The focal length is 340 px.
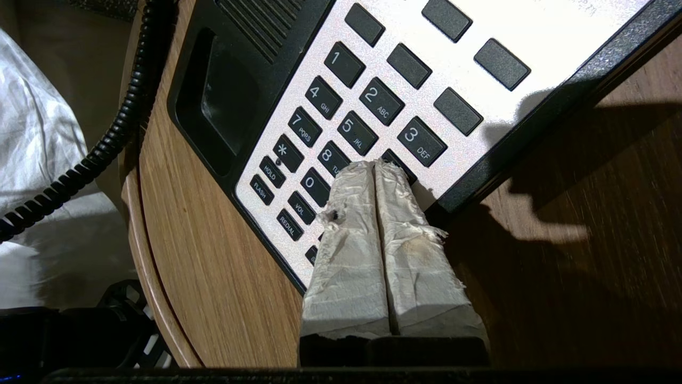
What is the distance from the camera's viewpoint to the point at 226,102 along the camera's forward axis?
0.192m

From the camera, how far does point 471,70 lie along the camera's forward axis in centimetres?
11.1

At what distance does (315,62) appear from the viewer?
0.144 meters

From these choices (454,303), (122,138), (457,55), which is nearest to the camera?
(454,303)

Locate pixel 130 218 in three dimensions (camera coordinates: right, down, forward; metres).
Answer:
(-0.185, 0.020, 0.299)

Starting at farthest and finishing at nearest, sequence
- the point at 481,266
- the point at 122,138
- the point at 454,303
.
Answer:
1. the point at 122,138
2. the point at 481,266
3. the point at 454,303

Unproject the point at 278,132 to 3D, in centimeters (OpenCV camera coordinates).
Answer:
(-3.0, -3.0, 16.2)

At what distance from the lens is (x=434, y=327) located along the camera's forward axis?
6.7cm

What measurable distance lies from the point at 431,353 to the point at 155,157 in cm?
27.7

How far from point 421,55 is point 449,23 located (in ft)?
0.044

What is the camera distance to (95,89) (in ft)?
1.368

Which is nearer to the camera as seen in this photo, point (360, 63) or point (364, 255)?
point (364, 255)

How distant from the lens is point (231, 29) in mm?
170

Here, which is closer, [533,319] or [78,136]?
[533,319]

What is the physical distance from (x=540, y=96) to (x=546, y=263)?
7.1 cm

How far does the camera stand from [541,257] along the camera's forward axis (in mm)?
138

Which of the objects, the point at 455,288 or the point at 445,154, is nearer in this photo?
the point at 455,288

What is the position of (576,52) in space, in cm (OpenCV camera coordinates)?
(6.7, -4.0, 9.5)

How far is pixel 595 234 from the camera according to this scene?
0.128 m

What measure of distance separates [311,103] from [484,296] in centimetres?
11.5

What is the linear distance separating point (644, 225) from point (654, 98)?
44 millimetres

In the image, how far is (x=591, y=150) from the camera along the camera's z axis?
124mm

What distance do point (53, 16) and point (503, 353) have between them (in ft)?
1.650
